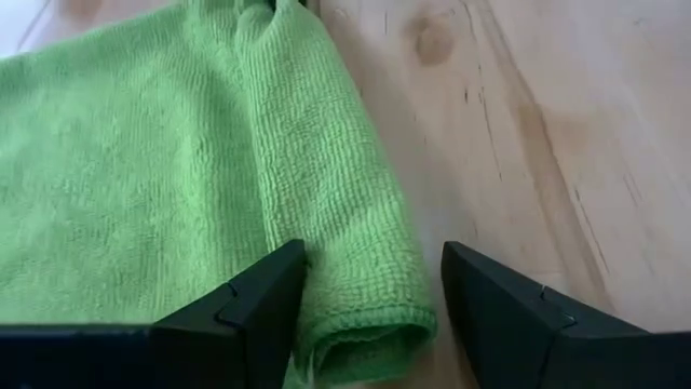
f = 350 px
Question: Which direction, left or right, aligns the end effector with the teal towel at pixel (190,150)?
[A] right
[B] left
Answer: B

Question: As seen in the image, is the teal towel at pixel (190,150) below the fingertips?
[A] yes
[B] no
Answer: B

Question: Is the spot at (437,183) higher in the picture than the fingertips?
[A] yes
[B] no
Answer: A

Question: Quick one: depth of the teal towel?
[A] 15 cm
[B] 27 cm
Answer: A

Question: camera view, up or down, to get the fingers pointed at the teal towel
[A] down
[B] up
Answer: B

